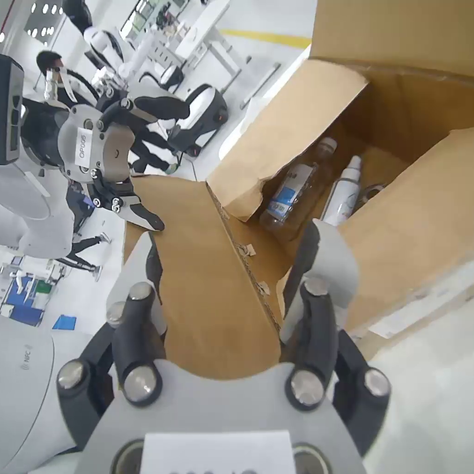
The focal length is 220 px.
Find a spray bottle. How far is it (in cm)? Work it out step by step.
Position in the image: (342, 189)
Edge pixels: (333, 185), (358, 195)
Apparent size = √((358 - 333)² + (195 - 185)²) = 27 px
Physical size ≈ 3.8 cm
Depth = focal length · physical size / apparent size = 220 · 3.8 / 27 = 31.0 cm
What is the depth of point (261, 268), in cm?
26.5
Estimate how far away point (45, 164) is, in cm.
22.8
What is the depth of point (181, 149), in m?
2.256
